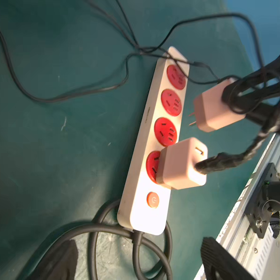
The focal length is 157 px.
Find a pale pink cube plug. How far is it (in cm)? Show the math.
Pixel: (214, 109)
Edge pixels: (210, 89), (225, 126)
Size in pixels = sqrt((225 - 210)**2 + (126 - 89)**2) = 40 px
Real size ~ 4.3 cm
Distance = focal length * real size / size in pixels = 157 * 4.3 / 40 = 16.9 cm
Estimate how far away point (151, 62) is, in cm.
24.1
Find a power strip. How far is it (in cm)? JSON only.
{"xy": [144, 218], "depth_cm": 15.8}
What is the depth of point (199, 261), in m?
0.23
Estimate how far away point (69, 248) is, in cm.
7.9
